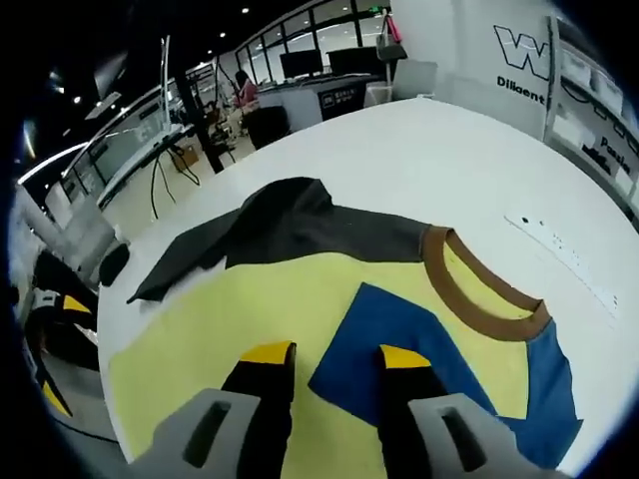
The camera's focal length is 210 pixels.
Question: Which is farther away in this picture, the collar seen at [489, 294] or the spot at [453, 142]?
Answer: the spot at [453, 142]

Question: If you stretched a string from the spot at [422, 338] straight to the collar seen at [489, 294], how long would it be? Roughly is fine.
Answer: 3 inches

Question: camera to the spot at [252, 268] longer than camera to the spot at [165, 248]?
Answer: no

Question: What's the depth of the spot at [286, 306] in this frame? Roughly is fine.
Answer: 6 inches

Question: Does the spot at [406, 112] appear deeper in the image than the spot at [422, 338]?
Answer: yes

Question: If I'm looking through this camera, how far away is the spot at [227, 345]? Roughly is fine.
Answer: 6 inches

